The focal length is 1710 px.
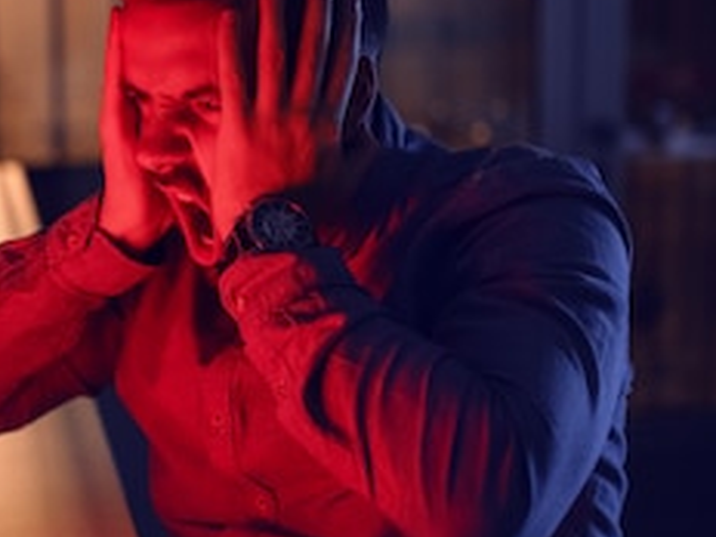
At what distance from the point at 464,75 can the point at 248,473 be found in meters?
3.01

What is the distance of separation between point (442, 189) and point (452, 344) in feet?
0.68

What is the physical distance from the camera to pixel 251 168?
1.41 m

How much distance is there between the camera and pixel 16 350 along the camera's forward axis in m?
1.67

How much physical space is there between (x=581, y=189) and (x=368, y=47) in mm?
231

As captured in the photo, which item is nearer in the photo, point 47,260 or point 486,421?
point 486,421

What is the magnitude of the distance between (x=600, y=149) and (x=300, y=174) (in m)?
2.83

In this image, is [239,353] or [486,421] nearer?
[486,421]

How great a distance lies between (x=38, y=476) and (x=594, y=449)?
0.65 meters

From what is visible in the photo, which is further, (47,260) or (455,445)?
(47,260)

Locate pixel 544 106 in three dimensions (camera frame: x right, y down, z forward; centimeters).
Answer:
(44, -39, 413)

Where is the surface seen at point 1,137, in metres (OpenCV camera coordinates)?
(-0.91, -0.33, 4.28)

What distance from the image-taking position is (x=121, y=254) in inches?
62.1

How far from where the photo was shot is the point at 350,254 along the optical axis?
60.9 inches

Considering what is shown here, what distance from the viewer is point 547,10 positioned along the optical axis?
4.09 meters

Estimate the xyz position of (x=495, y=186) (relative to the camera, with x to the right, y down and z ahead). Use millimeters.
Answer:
(116, -70, 1476)

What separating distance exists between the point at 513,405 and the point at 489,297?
0.12 meters

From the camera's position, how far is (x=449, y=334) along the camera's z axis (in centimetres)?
138

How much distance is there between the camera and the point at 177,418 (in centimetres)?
158

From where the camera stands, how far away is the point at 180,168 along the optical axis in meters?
1.52

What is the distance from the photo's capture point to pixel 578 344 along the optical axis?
1.34 m
